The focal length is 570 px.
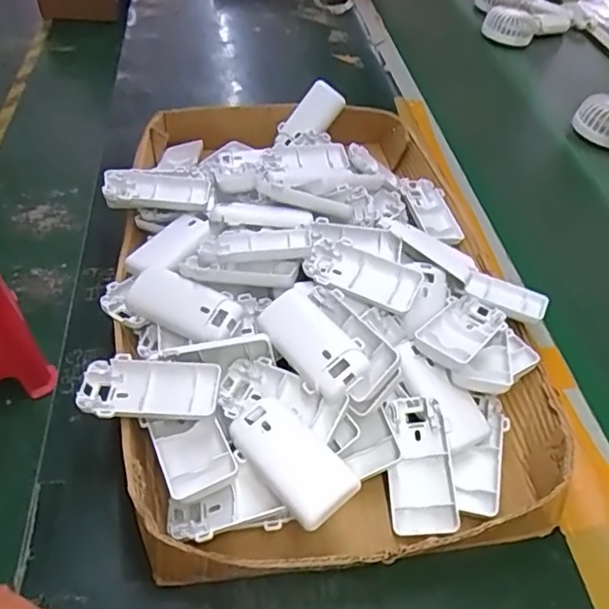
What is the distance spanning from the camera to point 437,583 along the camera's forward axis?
15.13 inches

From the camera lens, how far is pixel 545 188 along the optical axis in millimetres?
897

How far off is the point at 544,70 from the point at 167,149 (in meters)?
0.840

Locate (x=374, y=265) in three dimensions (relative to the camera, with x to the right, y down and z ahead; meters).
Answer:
(0.060, -0.033, 0.492)

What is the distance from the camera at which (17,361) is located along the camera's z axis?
1165 millimetres

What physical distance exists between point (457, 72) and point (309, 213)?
77.8 centimetres

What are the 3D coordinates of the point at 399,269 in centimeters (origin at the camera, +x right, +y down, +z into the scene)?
(8.0, -2.9, 48.8)

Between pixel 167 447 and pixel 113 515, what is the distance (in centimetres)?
5.8

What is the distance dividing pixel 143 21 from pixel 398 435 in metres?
0.828

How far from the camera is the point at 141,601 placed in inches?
14.23

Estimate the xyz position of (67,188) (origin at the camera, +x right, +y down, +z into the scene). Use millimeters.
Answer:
(-673, -330, 1631)

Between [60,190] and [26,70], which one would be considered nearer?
[60,190]

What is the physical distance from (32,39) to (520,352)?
2222 mm

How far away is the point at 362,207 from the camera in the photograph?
54.8cm

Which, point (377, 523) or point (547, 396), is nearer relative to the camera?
point (377, 523)

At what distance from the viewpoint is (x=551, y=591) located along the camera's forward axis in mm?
383

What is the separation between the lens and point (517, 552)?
39.9 centimetres

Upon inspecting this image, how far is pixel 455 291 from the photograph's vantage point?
49.5cm

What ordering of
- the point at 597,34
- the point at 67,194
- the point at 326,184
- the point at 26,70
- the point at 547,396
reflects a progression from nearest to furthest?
1. the point at 547,396
2. the point at 326,184
3. the point at 597,34
4. the point at 67,194
5. the point at 26,70

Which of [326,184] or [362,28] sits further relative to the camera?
[362,28]

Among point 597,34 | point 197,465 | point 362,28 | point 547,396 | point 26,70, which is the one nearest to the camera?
point 197,465

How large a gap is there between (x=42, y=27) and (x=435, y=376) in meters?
2.182

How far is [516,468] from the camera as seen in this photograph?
44.5cm
